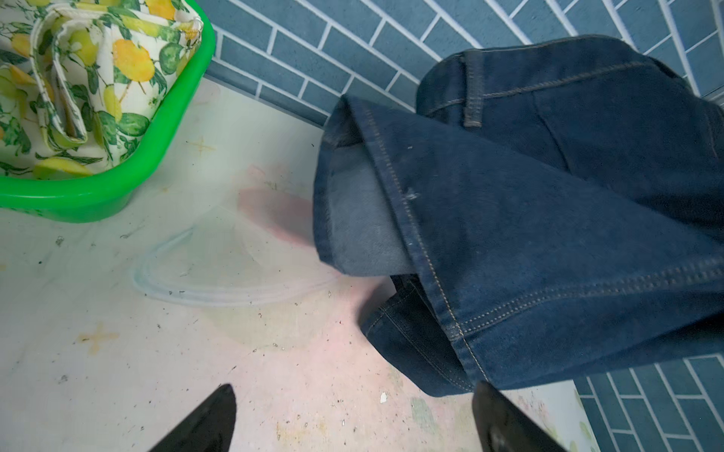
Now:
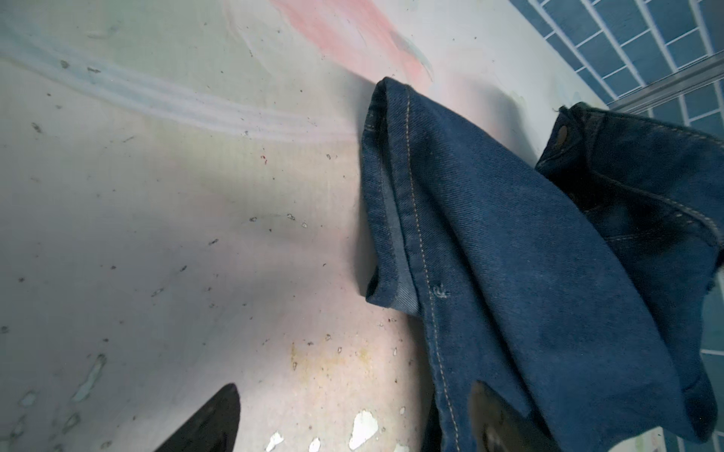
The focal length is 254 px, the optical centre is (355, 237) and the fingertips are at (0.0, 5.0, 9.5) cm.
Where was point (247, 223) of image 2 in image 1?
[251, 353]
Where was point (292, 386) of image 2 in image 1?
[277, 450]
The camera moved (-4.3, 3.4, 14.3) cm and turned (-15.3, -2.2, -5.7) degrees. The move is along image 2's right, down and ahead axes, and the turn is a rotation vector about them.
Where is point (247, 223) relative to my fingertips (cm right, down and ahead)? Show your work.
Match in image 1: (251, 353)
Lens distortion: small, but non-square pixels can throw off triangulation
Depth: about 13.6 cm
Right of the camera = (x - centre x) * depth / focal length = (247 - 355) * 13.6 / 254 = -5.8 cm
Down from the camera = (y - centre y) * depth / focal length = (223 - 237) * 13.6 / 254 = -0.7 cm
From the fingertips = (right, down, depth) - fingertips = (-5.8, -0.7, 13.6) - (0.0, 5.0, 9.5) = (-5.8, -5.7, 4.1) cm
Between the fingers? no
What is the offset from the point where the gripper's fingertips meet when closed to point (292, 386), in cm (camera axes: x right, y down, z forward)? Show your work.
Match in image 1: (277, 450)
Lens distortion: small, but non-square pixels can throw off triangulation
Depth: about 13.6 cm
Right of the camera: about -3.4 cm
Down from the camera: about 7.5 cm
From the fingertips = (right, down, depth) - fingertips = (-3.4, 7.5, 13.6) - (0.0, 5.0, 9.5) = (-3.4, 2.5, 4.1) cm
Between the fingers? no
